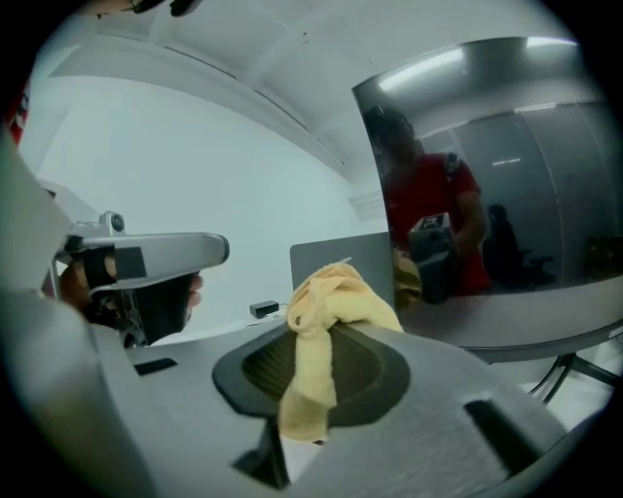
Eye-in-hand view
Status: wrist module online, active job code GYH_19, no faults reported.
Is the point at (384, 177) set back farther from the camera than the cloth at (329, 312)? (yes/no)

Yes.

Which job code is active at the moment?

The active job code is GYH_19.

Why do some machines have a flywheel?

A flywheel stores rotational energy and helps keep a machine's speed steady.

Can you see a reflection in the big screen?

Yes, a person is reflected.

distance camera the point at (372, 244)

30.5cm.

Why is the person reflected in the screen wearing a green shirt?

The shirt in the reflection is actually red, not green.

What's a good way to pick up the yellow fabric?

Pinch a raised fold and lift gently.

